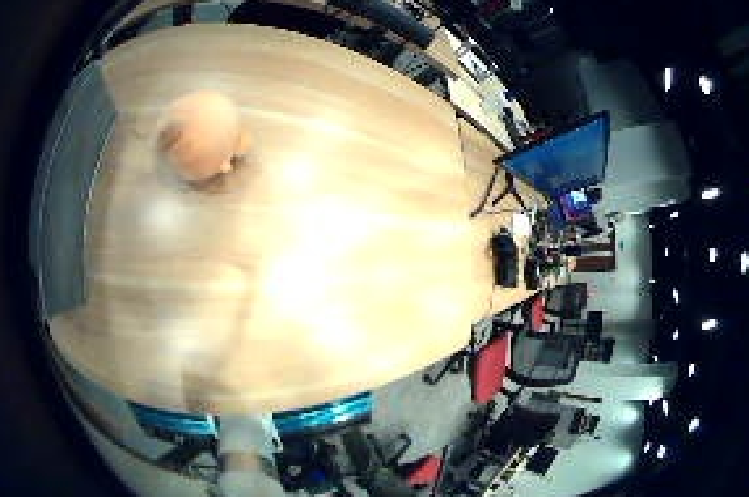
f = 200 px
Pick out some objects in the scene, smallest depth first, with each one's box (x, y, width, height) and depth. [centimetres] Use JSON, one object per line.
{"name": "red office chair", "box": [471, 330, 42, 73], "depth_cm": 94.8}
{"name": "red office chair", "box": [524, 293, 26, 39], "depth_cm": 149.2}

